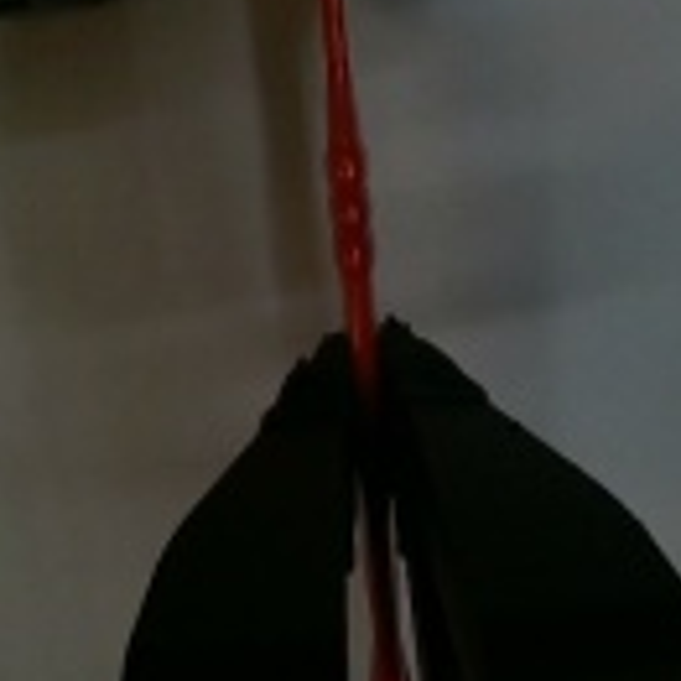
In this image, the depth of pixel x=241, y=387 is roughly 7.3 inches.
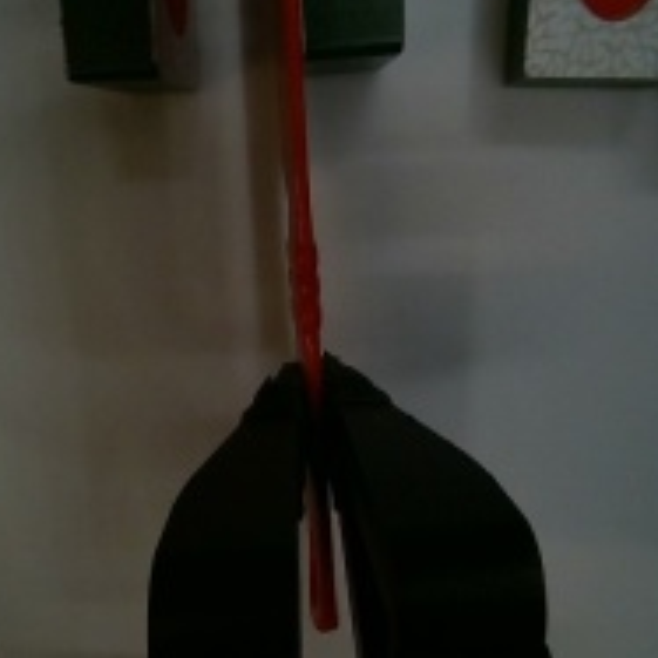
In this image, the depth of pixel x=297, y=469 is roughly 3.6 inches.
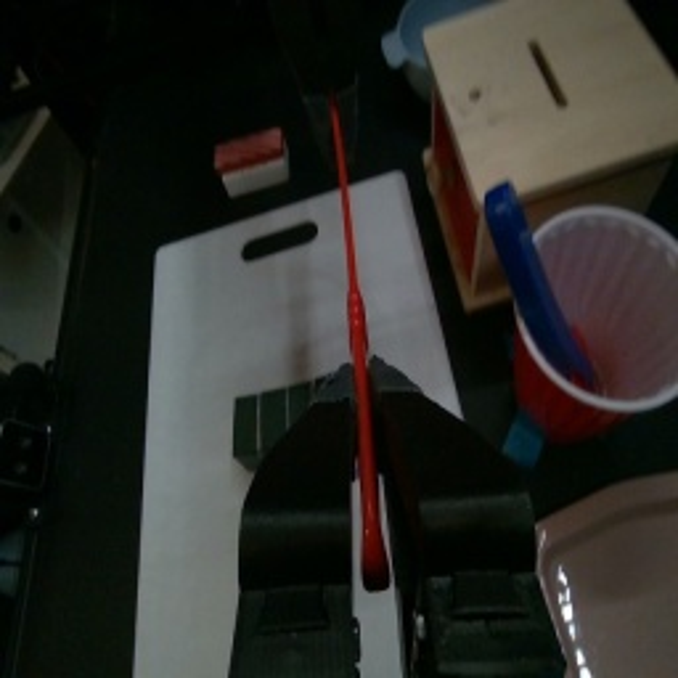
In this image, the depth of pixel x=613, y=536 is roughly 11.1 inches.
